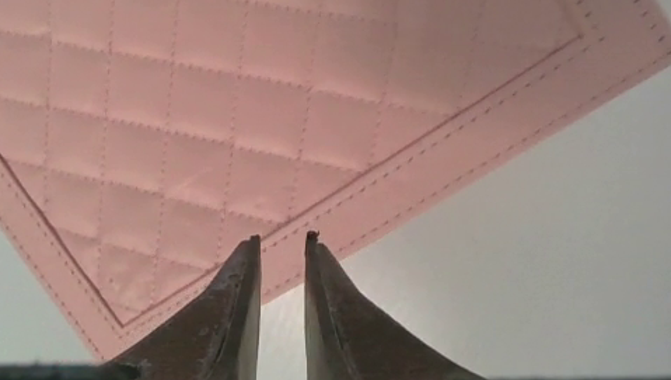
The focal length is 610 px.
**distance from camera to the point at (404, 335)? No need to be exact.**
0.09 meters

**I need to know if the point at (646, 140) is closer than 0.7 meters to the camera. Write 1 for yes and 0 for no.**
1

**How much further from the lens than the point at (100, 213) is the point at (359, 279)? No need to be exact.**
0.11 meters

